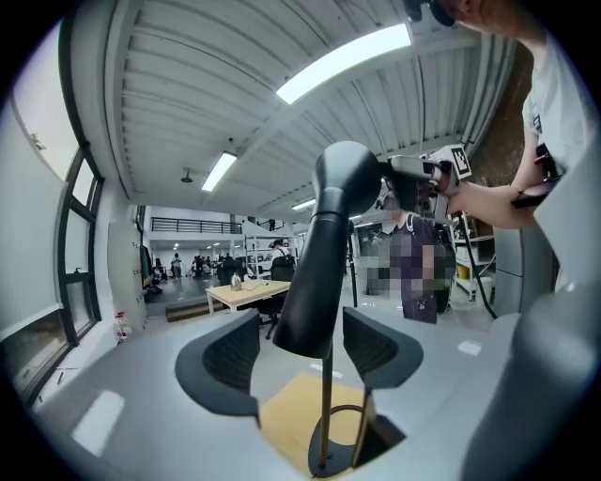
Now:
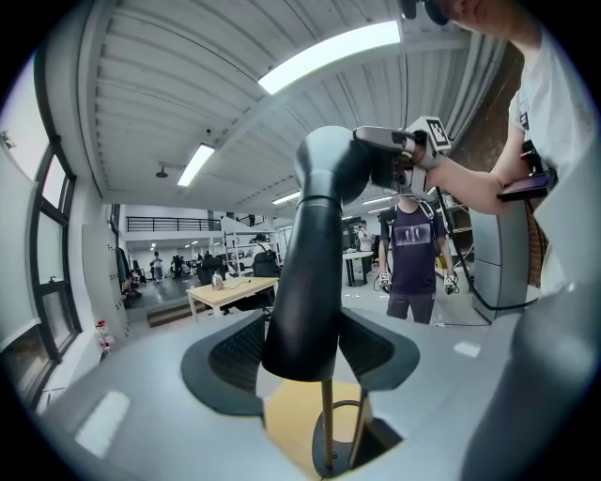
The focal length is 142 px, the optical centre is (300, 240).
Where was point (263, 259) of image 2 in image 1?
[281, 263]
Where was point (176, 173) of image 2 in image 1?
[200, 178]
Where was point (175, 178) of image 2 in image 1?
[199, 184]
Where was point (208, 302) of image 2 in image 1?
[226, 301]
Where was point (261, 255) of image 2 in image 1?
[280, 259]
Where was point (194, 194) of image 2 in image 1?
[217, 199]
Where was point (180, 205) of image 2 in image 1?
[204, 208]
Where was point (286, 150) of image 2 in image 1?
[306, 157]
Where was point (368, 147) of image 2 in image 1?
moved
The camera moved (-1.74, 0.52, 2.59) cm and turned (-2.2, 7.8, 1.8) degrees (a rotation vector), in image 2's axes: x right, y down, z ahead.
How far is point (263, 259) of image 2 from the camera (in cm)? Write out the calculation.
Same point in image 1: (281, 263)
Lens distortion: small
With the camera's turn undone = (281, 263) rotated by (2.2, -7.8, -1.8) degrees = (262, 259)
Disparity in x = 262 − 263 = -1 px, too small to triangulate
Estimated depth ≈ 223.1 cm
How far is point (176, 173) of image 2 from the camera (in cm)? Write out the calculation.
Same point in image 1: (200, 178)
Lens distortion: too large to triangulate
Estimated depth ≈ 204.6 cm
